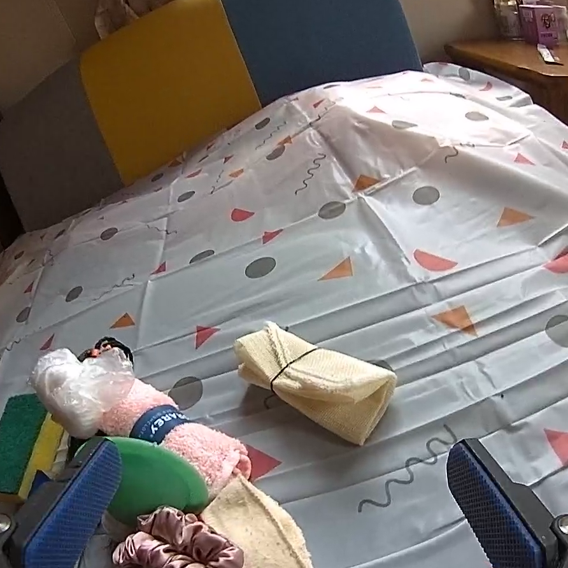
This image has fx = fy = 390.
1. How much is the width of the rolled cream cloth? Report lengths in cm.
4.3
2. How long is the rolled cream cloth at its longest point? Report lengths in cm.
10.5
3. What's the camera depth reading for the patterned bed sheet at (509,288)? Report lengths in cm.
25.5
4. Checking: how far is the patterned bed sheet from the rolled cream cloth at (316,382)? Report lengths in cm.
16.3
5. How far into the scene is the rolled cream cloth, counting from the camera? Report lengths in cm.
22.2
